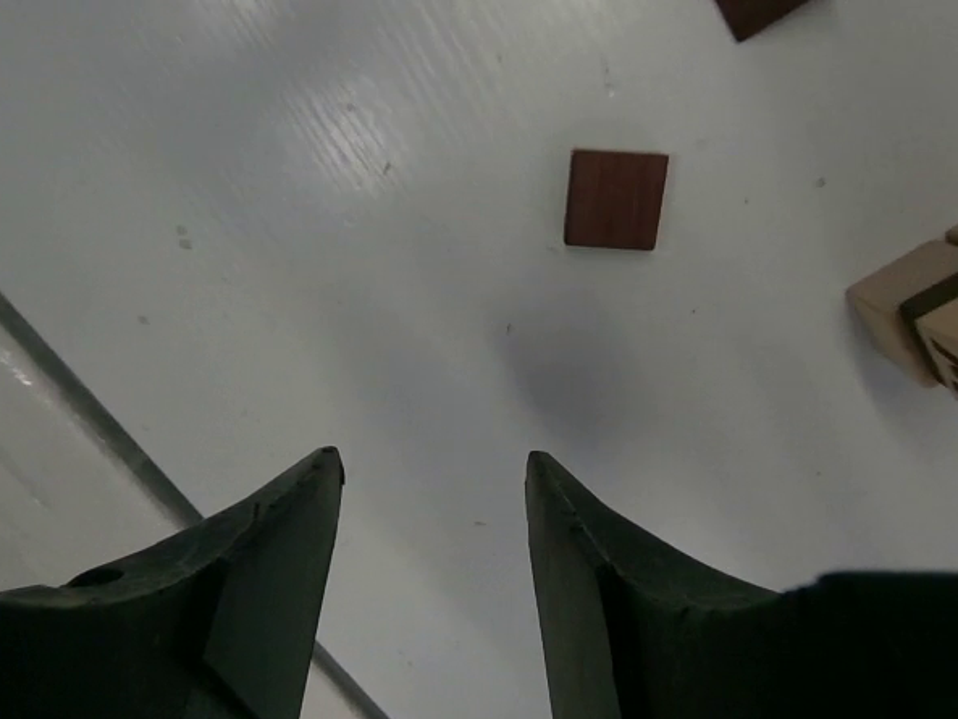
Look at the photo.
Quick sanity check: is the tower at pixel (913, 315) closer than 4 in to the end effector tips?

No.

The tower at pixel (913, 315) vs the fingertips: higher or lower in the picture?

Higher.

